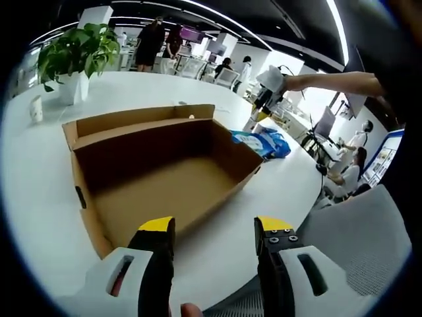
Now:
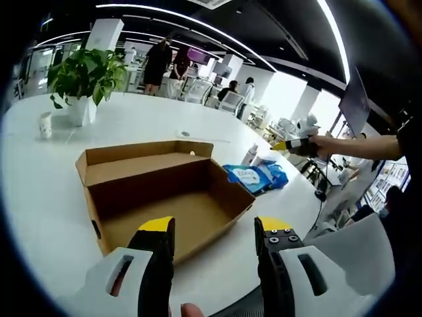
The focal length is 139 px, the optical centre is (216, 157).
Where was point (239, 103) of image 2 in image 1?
[234, 80]
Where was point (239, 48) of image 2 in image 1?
[233, 27]
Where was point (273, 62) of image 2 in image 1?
[269, 41]
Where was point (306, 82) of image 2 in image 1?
[303, 61]
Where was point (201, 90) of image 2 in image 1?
[195, 69]
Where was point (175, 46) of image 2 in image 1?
[167, 27]
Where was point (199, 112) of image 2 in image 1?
[194, 86]
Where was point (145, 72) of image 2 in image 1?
[137, 54]
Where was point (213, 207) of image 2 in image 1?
[216, 172]
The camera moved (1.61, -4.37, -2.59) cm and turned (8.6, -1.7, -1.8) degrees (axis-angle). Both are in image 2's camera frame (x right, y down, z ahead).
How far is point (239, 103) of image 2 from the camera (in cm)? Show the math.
Same point in image 1: (234, 80)
Lens distortion: too large to triangulate
Depth ≈ 316.5 cm
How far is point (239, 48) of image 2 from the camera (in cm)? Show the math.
Same point in image 1: (233, 27)
Lens distortion: too large to triangulate
Depth ≈ 467.8 cm
